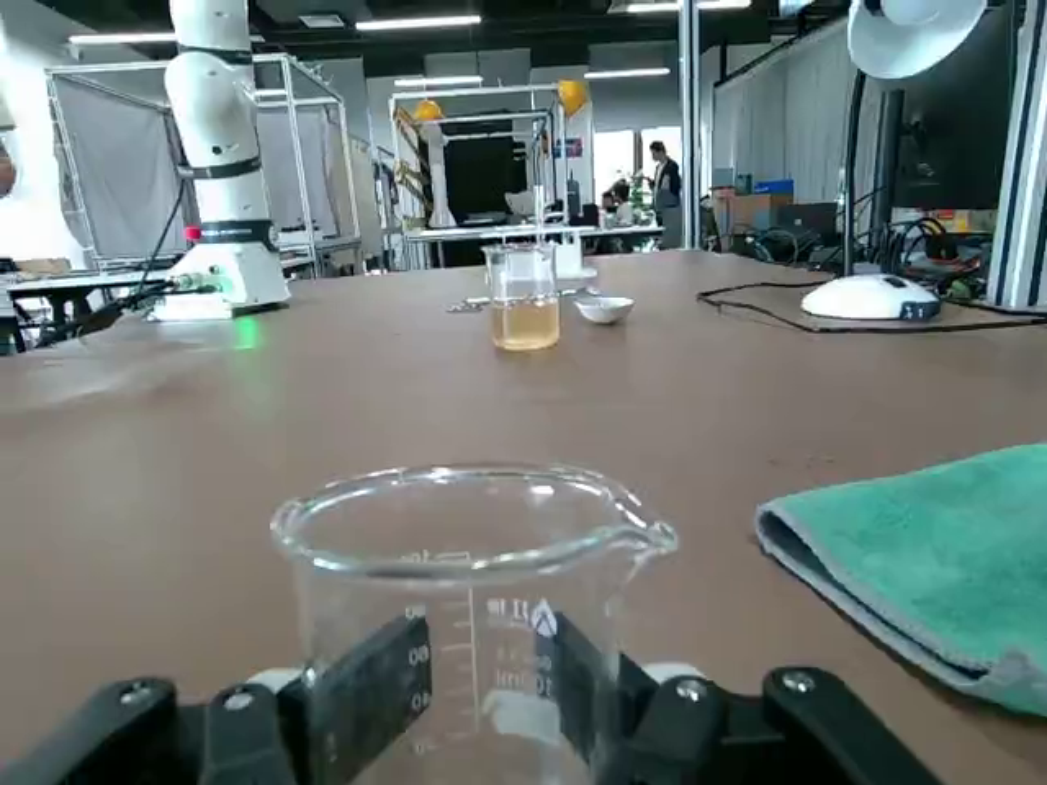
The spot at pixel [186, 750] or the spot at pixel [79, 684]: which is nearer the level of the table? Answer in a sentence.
Of the spot at pixel [186, 750] and the spot at pixel [79, 684], the spot at pixel [79, 684] is lower.
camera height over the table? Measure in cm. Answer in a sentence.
The lens's height over the table is 13.1 centimetres.
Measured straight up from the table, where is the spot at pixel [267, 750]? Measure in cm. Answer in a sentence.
The spot at pixel [267, 750] is 5.6 centimetres above the table.
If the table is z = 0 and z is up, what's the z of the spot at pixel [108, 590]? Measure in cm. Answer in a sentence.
Measured up from the table, the spot at pixel [108, 590] is at 0.0 centimetres.
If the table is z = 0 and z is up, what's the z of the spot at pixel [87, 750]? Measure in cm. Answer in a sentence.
Measured up from the table, the spot at pixel [87, 750] is at 5.9 centimetres.
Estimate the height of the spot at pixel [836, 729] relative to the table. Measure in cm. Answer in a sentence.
Measured up from the table, the spot at pixel [836, 729] is at 5.2 centimetres.
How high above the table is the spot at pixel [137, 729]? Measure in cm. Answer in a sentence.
Measured up from the table, the spot at pixel [137, 729] is at 5.6 centimetres.
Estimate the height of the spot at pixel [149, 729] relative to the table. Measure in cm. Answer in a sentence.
The spot at pixel [149, 729] is 5.4 centimetres above the table.
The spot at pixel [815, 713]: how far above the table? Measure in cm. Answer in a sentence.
The spot at pixel [815, 713] is 5.2 centimetres above the table.
